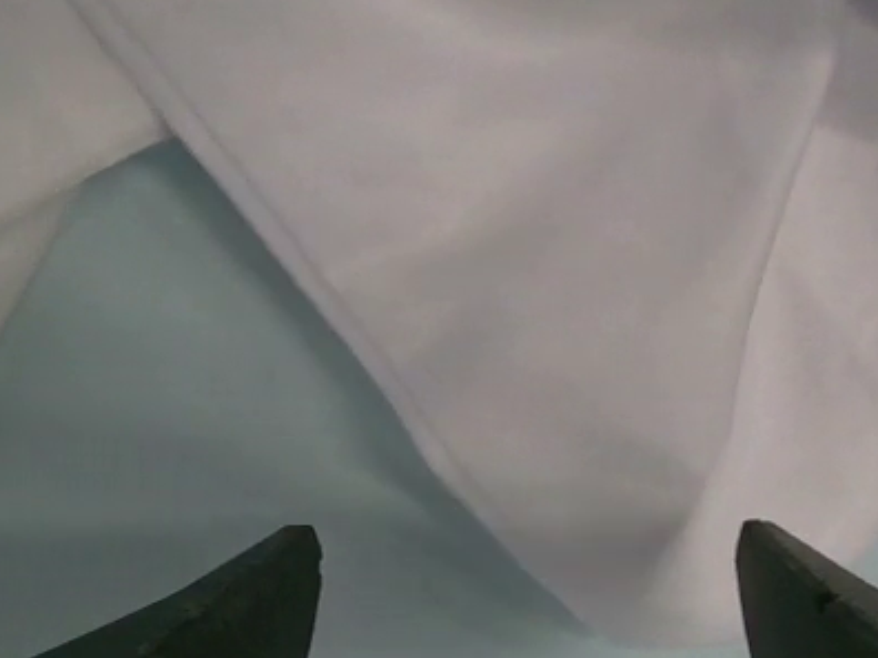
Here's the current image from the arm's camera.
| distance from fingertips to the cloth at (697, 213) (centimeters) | 7.6 |
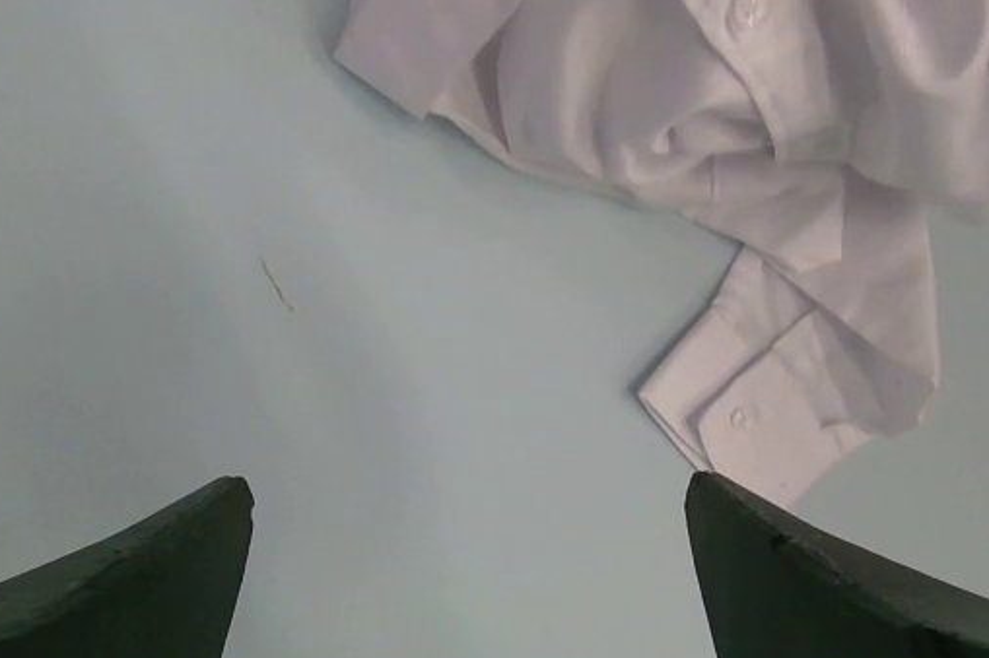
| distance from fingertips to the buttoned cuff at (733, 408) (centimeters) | 24.0 |
